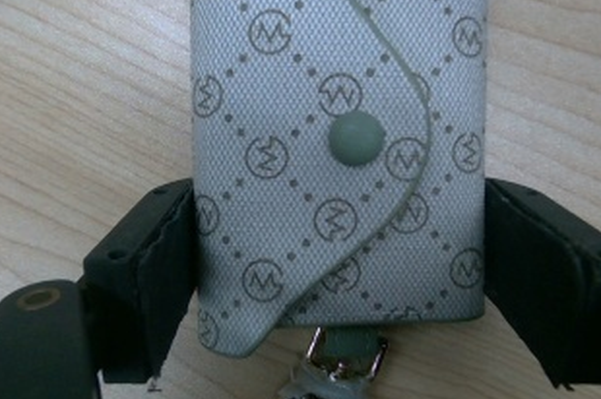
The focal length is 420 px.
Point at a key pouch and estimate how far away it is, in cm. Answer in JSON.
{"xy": [340, 45], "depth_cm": 7.2}
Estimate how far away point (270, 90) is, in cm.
7.3
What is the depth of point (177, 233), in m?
0.08
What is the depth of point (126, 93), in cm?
10.6
